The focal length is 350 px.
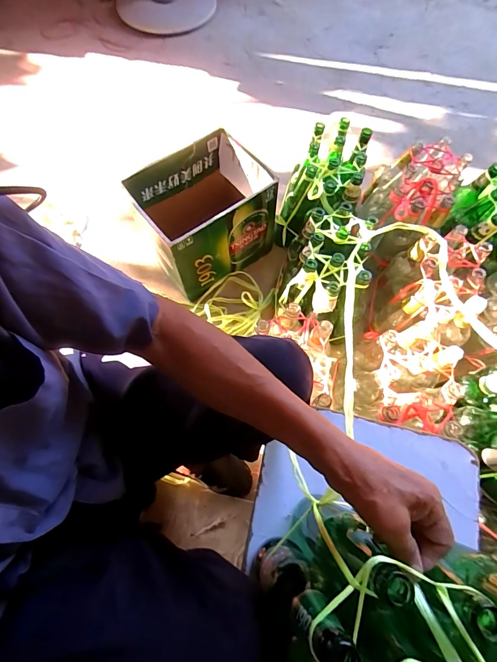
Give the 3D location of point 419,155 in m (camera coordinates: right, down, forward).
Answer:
(0.403, -0.413, 0.814)

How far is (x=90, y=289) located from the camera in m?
0.288

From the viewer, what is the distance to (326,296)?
679 mm

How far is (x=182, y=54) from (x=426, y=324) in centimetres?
131.8

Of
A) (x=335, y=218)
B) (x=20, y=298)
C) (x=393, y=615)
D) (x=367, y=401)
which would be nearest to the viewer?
(x=20, y=298)

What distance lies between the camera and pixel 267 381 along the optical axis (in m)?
0.344

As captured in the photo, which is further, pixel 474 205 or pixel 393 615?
pixel 474 205

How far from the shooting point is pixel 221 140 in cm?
81.4

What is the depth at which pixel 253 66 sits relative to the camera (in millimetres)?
1247

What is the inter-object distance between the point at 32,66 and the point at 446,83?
1448 mm

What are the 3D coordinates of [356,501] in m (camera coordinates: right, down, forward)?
(0.096, 0.152, 0.309)

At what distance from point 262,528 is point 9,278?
0.450 m

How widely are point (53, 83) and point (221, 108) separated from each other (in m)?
0.622

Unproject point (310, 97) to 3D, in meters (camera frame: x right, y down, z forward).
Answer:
(0.209, -0.783, 1.161)

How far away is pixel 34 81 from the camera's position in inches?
49.20

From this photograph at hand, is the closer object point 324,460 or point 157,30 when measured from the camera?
point 324,460

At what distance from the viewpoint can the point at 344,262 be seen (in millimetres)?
686

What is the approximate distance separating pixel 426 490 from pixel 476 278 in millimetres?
532

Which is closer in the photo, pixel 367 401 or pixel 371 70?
pixel 367 401

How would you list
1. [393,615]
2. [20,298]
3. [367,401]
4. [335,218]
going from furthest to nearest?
[335,218] → [367,401] → [393,615] → [20,298]

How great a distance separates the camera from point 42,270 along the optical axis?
0.260m

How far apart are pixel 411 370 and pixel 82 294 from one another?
0.559m

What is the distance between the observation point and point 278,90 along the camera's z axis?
1.210 m
